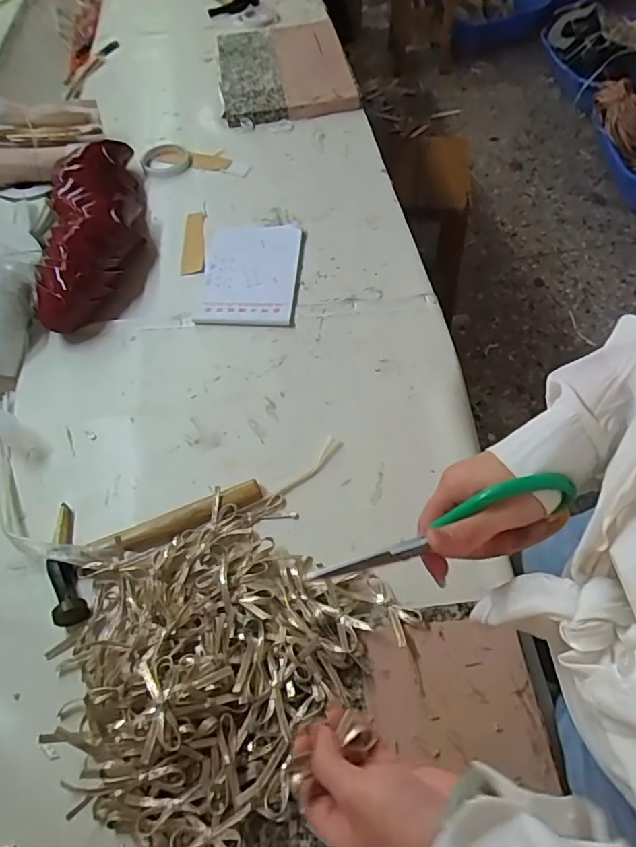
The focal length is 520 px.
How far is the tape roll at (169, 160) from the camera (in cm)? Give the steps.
Opposite edges: (140, 160), (192, 160)
Physical size ≈ 10.2 cm
Size in pixels = 192 − 140 = 52 px
Distance from the camera = focal length × physical size / size in pixels = 520 × 10.2 / 52 = 102.0 cm
